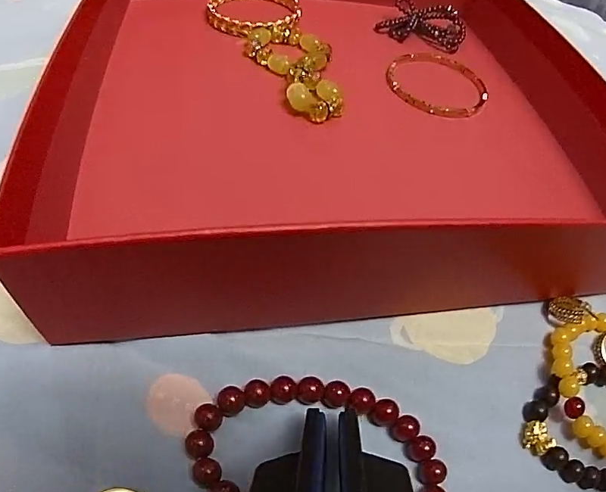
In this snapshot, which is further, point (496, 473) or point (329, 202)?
point (329, 202)

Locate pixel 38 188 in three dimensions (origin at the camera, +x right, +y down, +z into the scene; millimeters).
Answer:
(-78, -19, 122)

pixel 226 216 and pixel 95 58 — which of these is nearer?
pixel 226 216

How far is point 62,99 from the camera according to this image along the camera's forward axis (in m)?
0.143

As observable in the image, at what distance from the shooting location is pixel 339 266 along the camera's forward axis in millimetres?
115

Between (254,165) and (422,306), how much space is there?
0.275ft

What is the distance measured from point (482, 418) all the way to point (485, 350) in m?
0.025

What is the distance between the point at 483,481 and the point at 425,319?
0.056m

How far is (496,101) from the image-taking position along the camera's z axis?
240 millimetres

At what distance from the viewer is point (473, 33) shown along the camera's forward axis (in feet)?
0.960

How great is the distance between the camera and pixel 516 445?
126mm

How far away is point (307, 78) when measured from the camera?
8.23 inches

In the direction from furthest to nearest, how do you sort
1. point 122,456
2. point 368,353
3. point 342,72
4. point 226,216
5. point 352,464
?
point 342,72 > point 226,216 > point 368,353 > point 122,456 > point 352,464

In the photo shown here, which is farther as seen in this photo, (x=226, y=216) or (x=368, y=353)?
(x=226, y=216)

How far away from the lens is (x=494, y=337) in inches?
5.85

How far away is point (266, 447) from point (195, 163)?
109mm

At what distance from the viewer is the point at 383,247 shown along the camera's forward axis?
11.0 cm

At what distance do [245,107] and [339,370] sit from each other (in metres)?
0.123

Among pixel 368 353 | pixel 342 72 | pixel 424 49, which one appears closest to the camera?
pixel 368 353

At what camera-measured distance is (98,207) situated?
0.157m

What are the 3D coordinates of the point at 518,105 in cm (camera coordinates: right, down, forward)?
(12.3, -8.5, 24.2)

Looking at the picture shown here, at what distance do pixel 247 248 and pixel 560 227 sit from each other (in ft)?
0.277

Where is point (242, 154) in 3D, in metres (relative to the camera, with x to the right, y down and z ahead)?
(-0.024, -0.036, 0.182)
